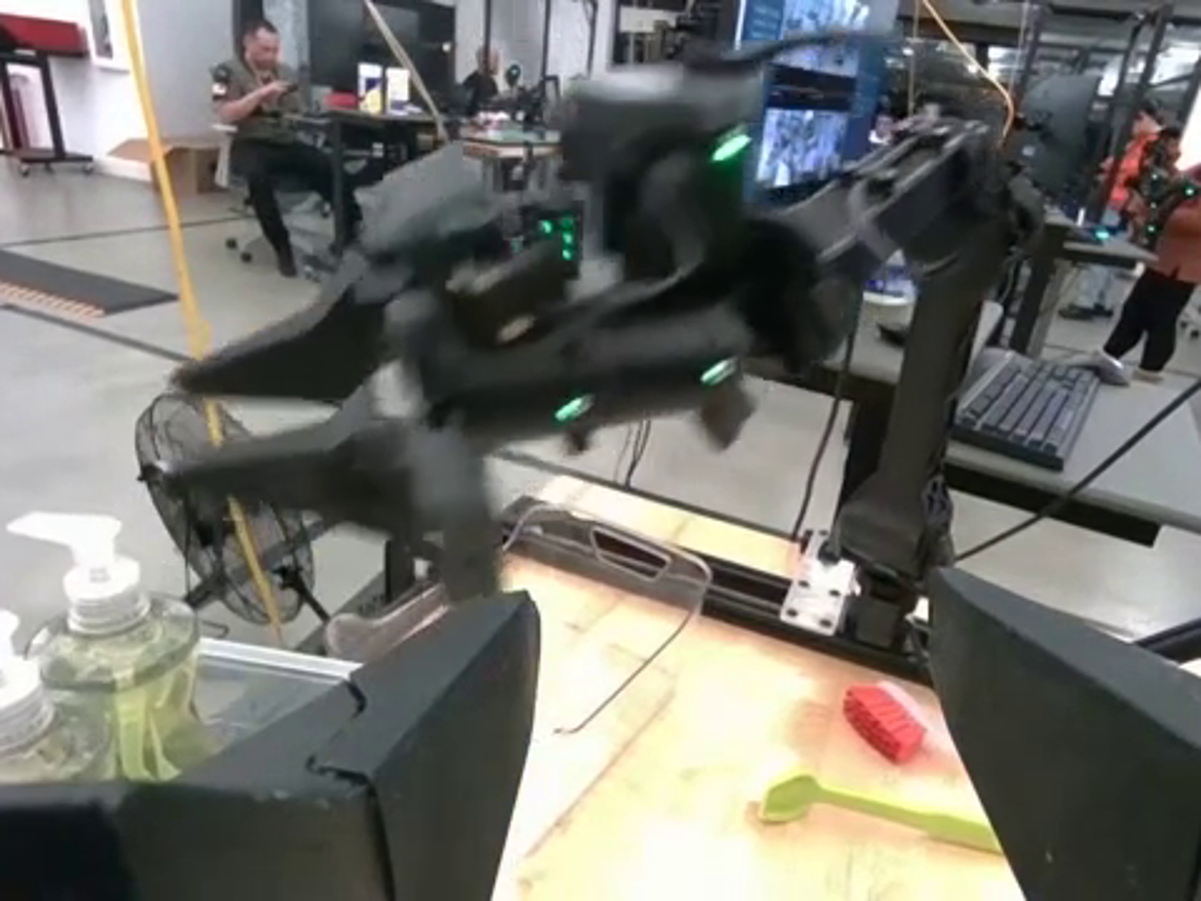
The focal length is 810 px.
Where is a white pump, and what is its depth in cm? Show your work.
Pixel: (106, 596)
Opposite edges: (56, 514), (128, 626)
Apparent size = sqrt((128 - 56)**2 + (626 - 514)**2) = 133 px
Real size ~ 5.4 cm
Depth = focal length * real size / apparent size = 810 * 5.4 / 133 = 32.9 cm
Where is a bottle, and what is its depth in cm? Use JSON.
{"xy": [18, 739], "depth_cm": 27.4}
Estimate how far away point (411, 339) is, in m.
0.267
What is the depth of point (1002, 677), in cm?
8.6
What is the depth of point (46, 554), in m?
2.087
